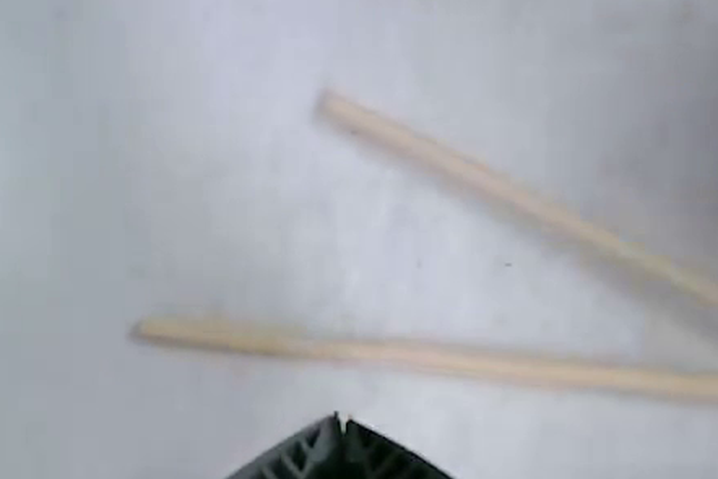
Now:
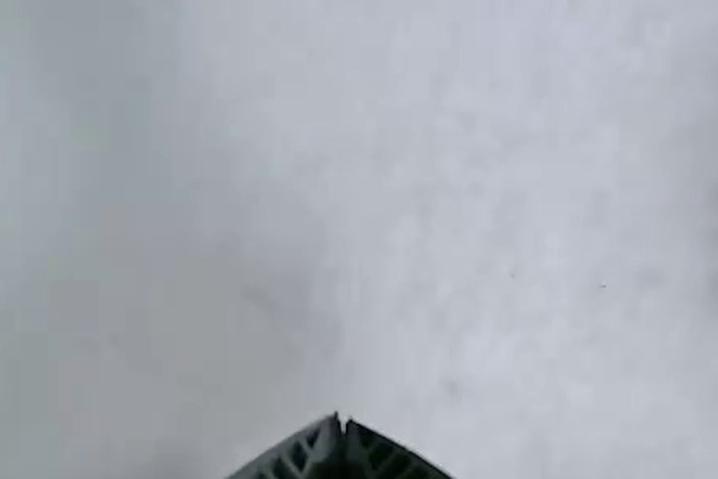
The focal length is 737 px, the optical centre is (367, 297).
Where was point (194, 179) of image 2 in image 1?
[104, 199]
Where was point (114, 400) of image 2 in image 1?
[50, 424]
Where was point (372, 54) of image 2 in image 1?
[265, 57]
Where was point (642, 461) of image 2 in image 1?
[566, 430]
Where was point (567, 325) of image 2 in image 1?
[482, 305]
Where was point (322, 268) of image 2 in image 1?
[238, 274]
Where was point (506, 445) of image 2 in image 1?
[434, 428]
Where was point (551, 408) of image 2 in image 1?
[474, 387]
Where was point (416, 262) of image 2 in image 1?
[329, 258]
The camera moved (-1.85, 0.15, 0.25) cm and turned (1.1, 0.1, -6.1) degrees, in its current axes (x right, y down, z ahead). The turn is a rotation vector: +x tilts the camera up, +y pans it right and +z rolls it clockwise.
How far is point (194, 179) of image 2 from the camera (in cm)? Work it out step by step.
Match in image 1: (104, 199)
Lens distortion: small
Without the rotation = (104, 199) rotated by (-1.1, -0.1, 6.1) degrees = (114, 186)
Shift in x = 114 - 194 = -80 px
Pixels from centre = 114 - 367 = -253 px
Depth = (focal length * move right - pixels from centre * move ahead) / shift = (737 * (-1.85) - (-253) * 0.25) / (-80) = (-1363.45 - (-63.25)) / (-80) = -1300.2 / (-80) = 16.3 cm
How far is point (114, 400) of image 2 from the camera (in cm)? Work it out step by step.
Match in image 1: (50, 424)
Lens distortion: small
Without the rotation = (50, 424) rotated by (-1.1, -0.1, 6.1) degrees = (35, 404)
Shift in x = 35 - 114 = -79 px
Pixels from centre = 35 - 367 = -332 px
Depth = (focal length * move right - pixels from centre * move ahead) / shift = (737 * (-1.85) - (-332) * 0.25) / (-79) = (-1363.45 - (-83)) / (-79) = -1280.45 / (-79) = 16.2 cm
